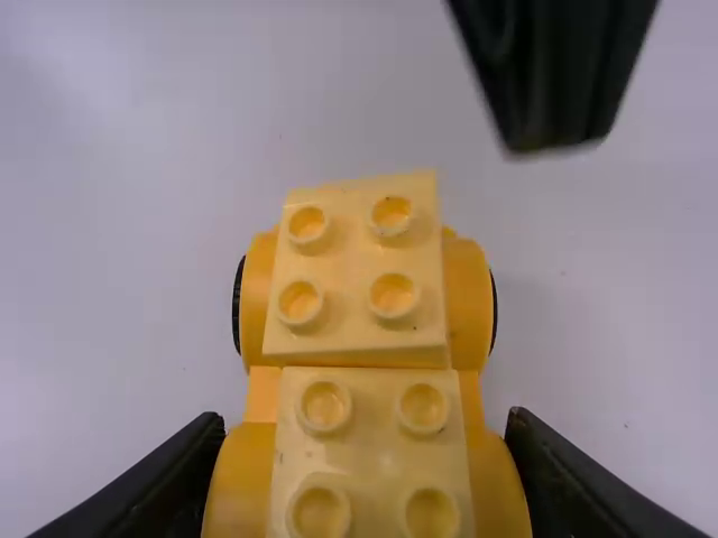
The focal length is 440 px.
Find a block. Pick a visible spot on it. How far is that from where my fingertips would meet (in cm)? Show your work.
Where the fingertips would meet: at (363, 435), depth: about 9.5 cm
Block: at (370, 443), depth: about 7.1 cm
Forward = object depth - fingertip depth = 7.1 - 9.5 = -2.4 cm
Right of the fingertips: about 0.1 cm
Down from the fingertips: about -0.8 cm
Distance = sqrt(forward^2 + right^2 + down^2) = sqrt((-2.4)^2 + 0.1^2 + (-0.8)^2) = 2.5 cm
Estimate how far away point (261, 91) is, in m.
0.181
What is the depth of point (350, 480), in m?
0.068
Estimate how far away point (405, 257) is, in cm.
8.0
